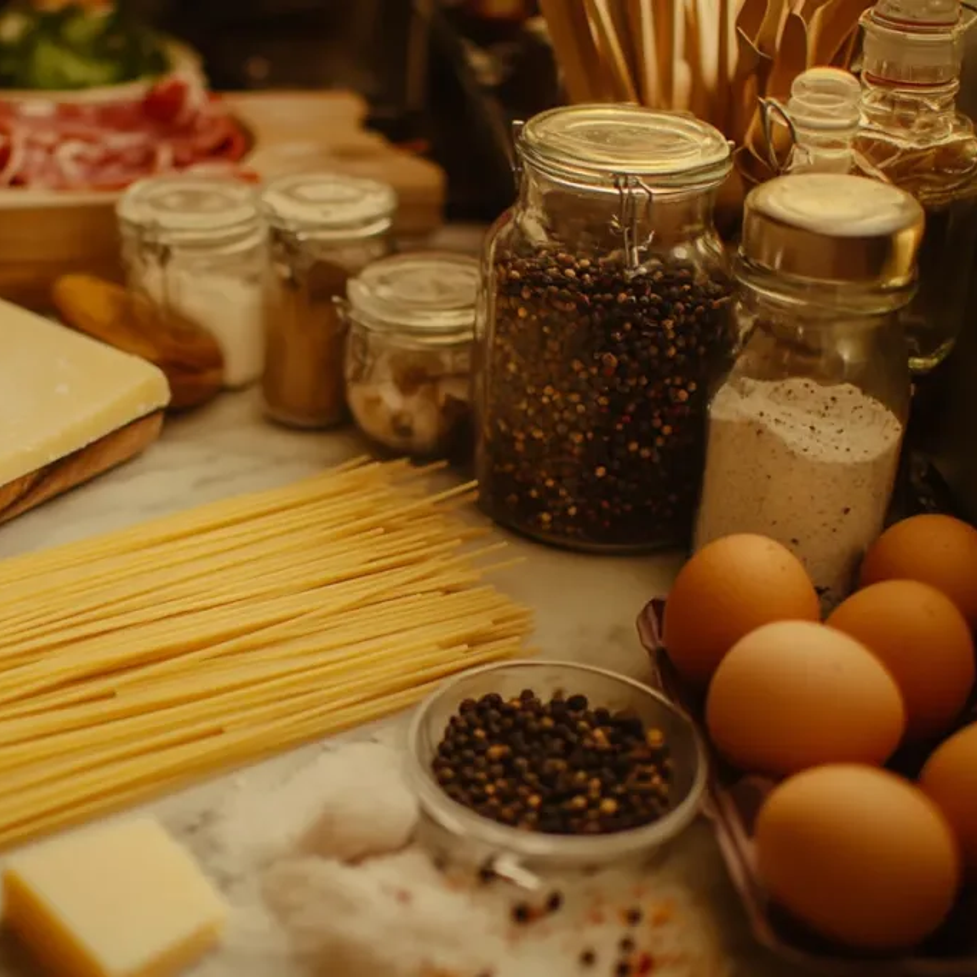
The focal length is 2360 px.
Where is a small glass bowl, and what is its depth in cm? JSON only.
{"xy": [541, 846], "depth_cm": 70.3}
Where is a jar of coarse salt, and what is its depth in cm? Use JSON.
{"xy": [814, 372], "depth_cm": 79.7}
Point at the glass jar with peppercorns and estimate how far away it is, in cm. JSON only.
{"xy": [602, 329], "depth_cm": 82.8}
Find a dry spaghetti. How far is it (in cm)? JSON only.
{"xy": [150, 663], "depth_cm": 81.6}
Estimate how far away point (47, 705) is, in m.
0.79
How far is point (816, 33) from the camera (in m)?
0.86
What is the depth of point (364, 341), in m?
0.93
